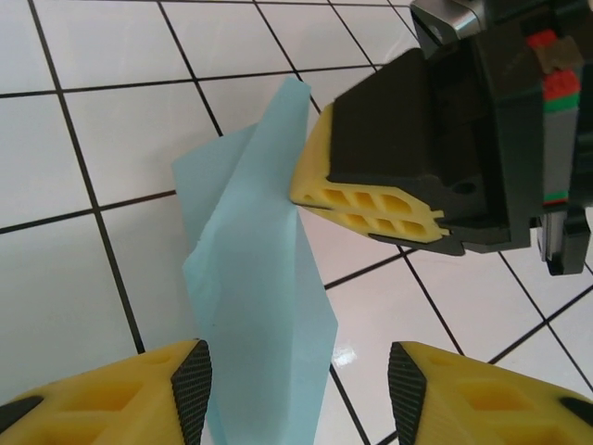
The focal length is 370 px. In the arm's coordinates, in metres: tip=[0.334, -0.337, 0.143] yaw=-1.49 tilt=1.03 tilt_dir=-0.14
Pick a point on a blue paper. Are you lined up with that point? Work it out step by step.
Blue paper: pixel (264, 287)
Going straight down, the gripper lands at: (215, 401)
Error right in the picture ≈ 0.005 m
Error up in the picture ≈ 0.040 m
Picture right, in the arm's axes = (cos(yaw), sin(yaw)) = (cos(-1.49), sin(-1.49)) = (0.081, -0.997)
Picture up, in the arm's axes = (-sin(yaw), cos(yaw)) = (0.997, 0.081)
Move = error right × picture right + error up × picture up = 0.005 × (0.081, -0.997) + 0.040 × (0.997, 0.081) = (0.040, -0.002) m
Goal = tip + move = (0.334, -0.337) + (0.040, -0.002) = (0.374, -0.339) m
Length of the move = √(0.040² + (-0.002)²) = 0.040 m
Lined up (within 0.02 m)? 0.040 ≥ 0.02, so no
